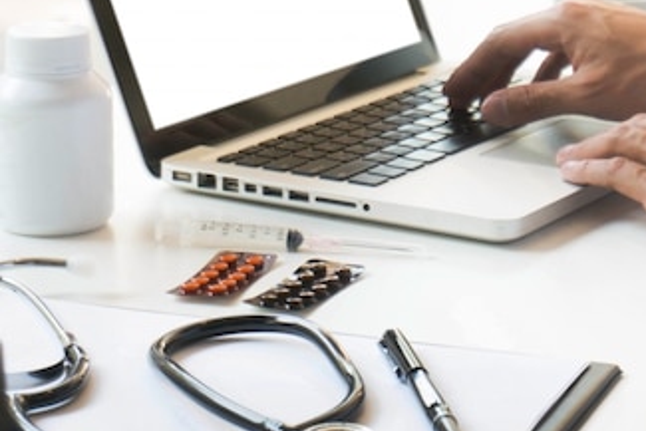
Straight-line distance, the laptop at (x=275, y=6) to the laptop keyboard at (x=374, y=140)?
~0.4 feet

